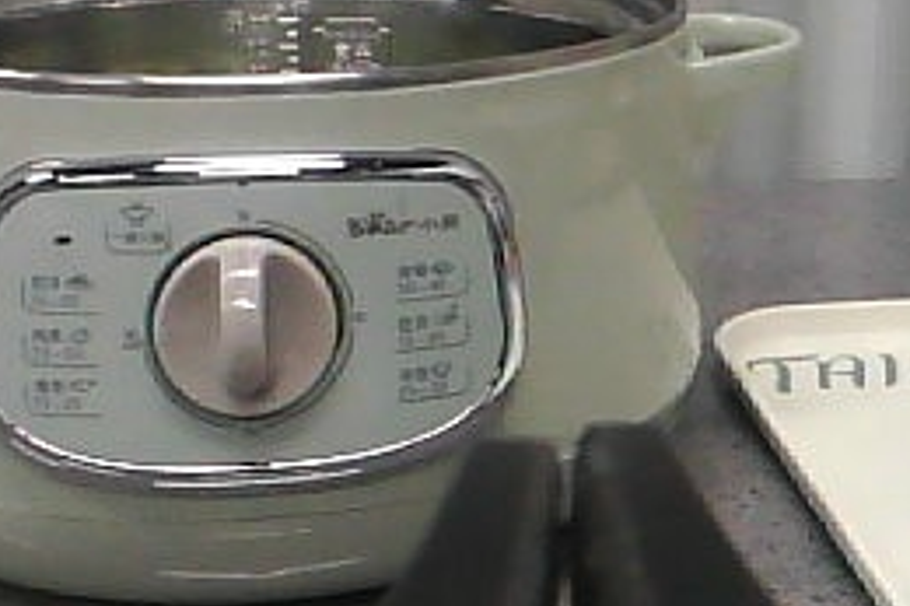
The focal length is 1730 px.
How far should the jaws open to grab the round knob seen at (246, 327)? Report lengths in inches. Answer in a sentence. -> The width across the round knob seen at (246, 327) works out to 1.5 in.
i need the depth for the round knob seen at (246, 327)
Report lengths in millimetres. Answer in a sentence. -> From where the picture was taken, the round knob seen at (246, 327) is about 355 mm away.
